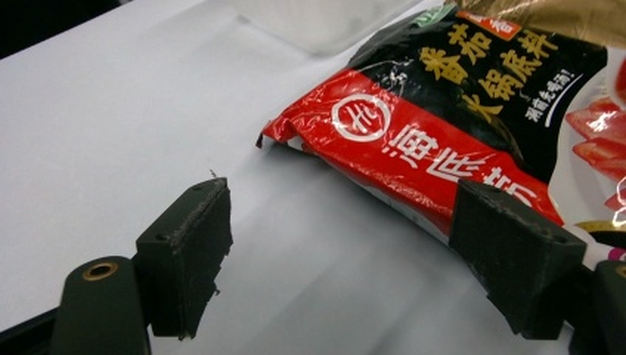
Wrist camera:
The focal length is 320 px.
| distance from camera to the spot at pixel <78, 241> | 16.2 cm. |
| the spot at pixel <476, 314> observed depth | 11.9 cm. |
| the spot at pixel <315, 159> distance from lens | 17.6 cm. |
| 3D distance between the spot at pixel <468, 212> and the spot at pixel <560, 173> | 6.5 cm. |
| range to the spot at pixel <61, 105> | 24.0 cm. |
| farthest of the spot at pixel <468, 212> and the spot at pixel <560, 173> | The spot at pixel <560, 173>. |
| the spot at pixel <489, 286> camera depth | 8.0 cm. |
